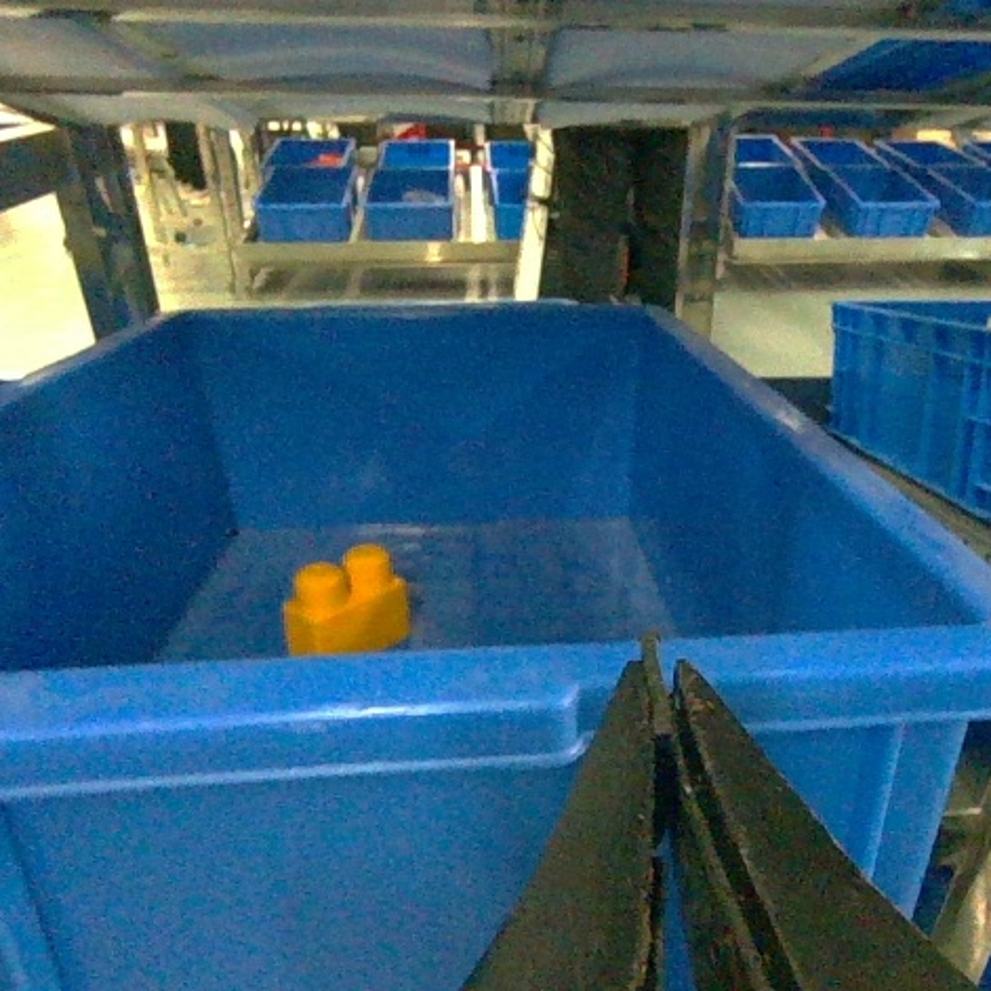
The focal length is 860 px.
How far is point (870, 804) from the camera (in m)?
0.20
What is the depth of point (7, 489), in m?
0.37
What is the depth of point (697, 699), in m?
0.09
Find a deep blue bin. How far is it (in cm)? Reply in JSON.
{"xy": [207, 813], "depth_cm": 17.7}
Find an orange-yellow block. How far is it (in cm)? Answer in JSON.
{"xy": [346, 611], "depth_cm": 46.1}
